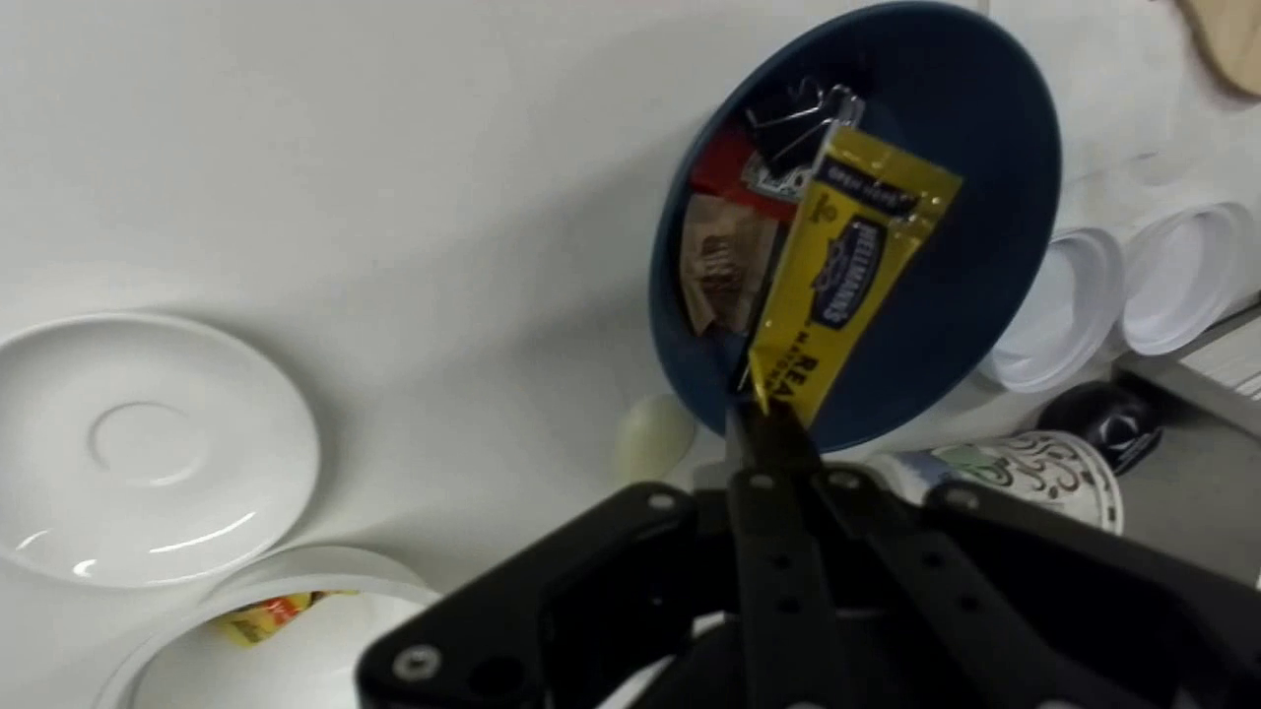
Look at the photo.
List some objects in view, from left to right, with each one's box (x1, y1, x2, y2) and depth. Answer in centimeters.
- white saucer: [0, 313, 319, 588]; 28.2 cm
- white bowl: [94, 547, 438, 709]; 33.0 cm
- yellow red packet: [212, 591, 357, 648]; 32.2 cm
- dark blue bowl: [649, 2, 1061, 451]; 28.2 cm
- brown sugar packet: [680, 194, 778, 335]; 31.3 cm
- red condiment packet: [690, 125, 811, 223]; 29.7 cm
- white plastic lid: [979, 228, 1124, 393]; 40.7 cm
- white plastic lid: [1120, 203, 1254, 355]; 43.6 cm

